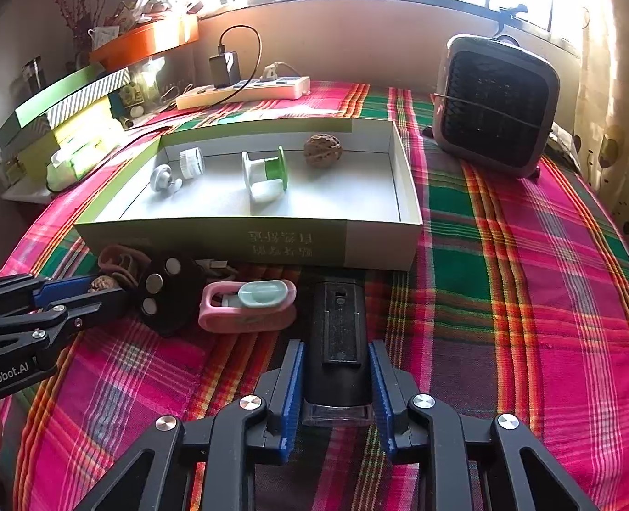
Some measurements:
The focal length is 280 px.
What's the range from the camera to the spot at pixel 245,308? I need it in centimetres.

12.1

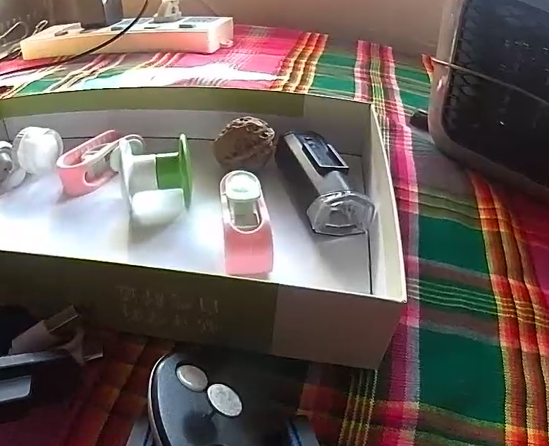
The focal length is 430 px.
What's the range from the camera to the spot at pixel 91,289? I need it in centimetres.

12.7

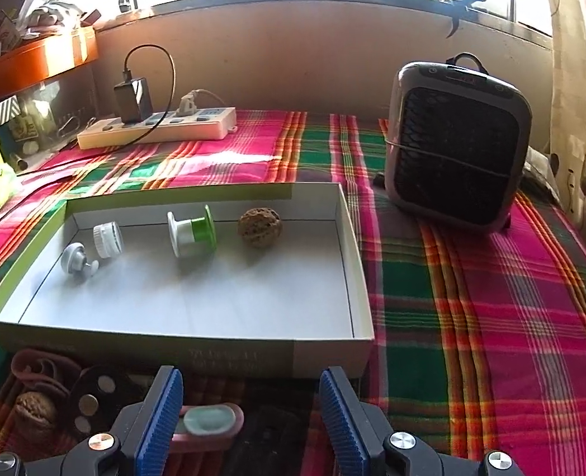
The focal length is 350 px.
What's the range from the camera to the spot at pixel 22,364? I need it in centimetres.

14.7

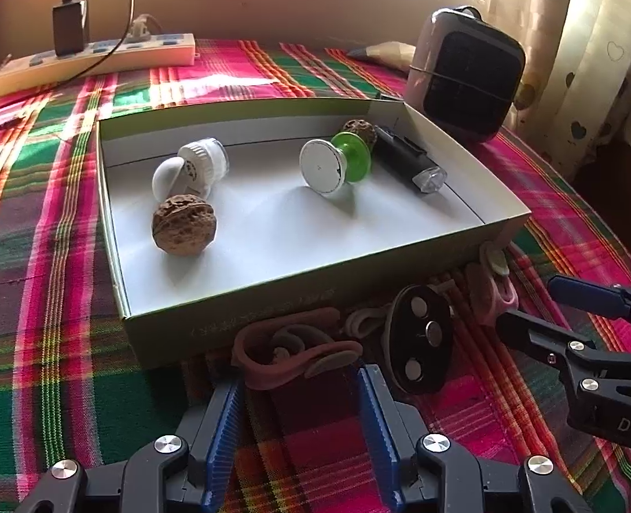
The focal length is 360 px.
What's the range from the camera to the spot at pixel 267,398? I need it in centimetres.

12.5

